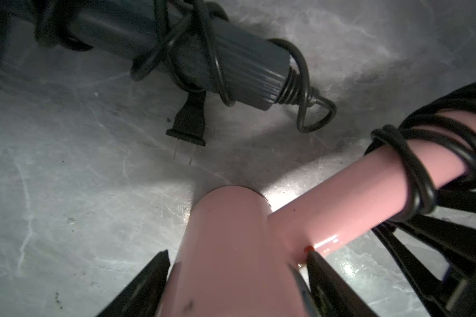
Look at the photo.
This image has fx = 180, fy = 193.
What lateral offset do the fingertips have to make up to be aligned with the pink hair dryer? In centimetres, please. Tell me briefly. Close to 8.9 cm to the right.
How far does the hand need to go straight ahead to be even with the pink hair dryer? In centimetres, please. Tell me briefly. Roughly 1.4 cm.
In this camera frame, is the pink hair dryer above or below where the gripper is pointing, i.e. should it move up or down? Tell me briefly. Go up.
